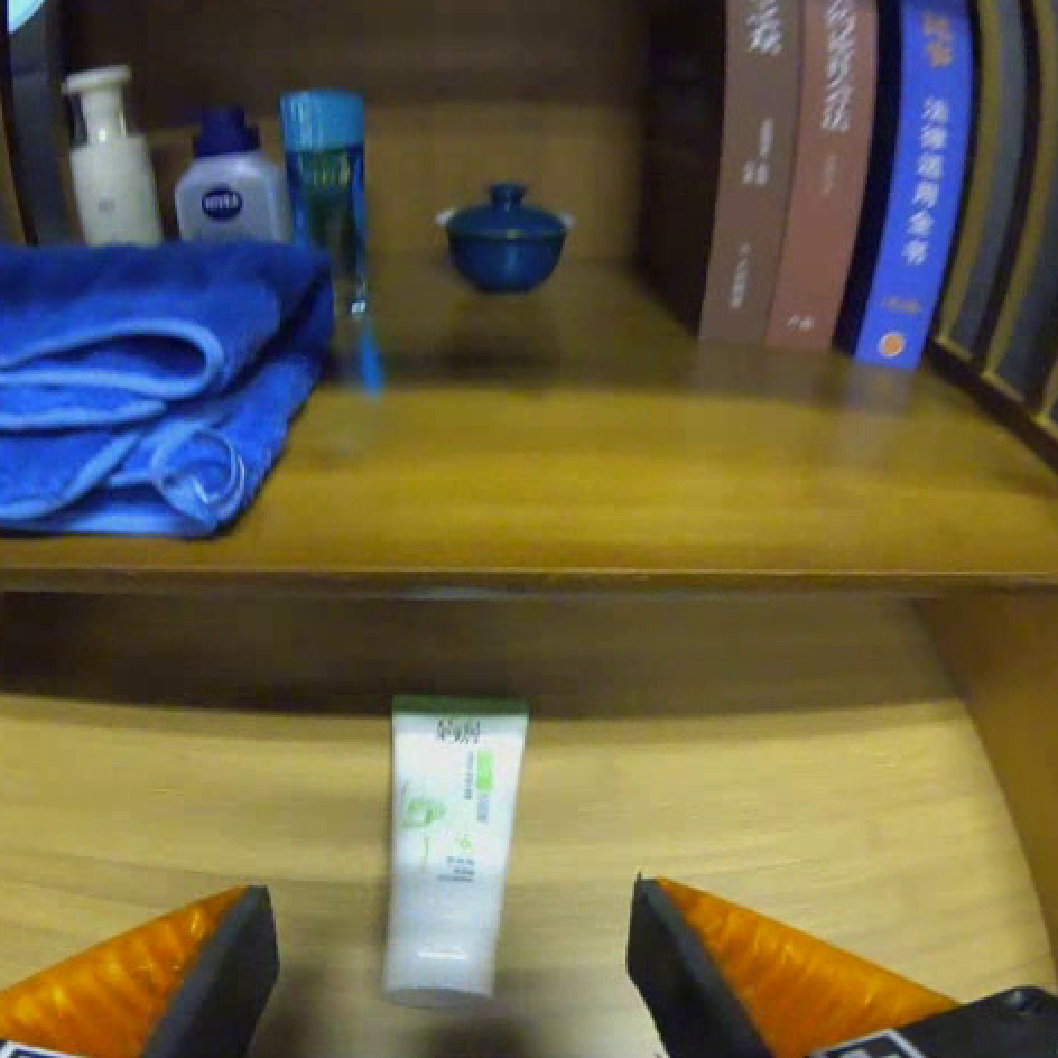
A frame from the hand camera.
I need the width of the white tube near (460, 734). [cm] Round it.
Roughly 4 cm.
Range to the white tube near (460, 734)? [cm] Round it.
30 cm.
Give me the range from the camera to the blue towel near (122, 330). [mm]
I'd say 199 mm.
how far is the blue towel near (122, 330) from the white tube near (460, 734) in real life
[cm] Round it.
roughly 22 cm
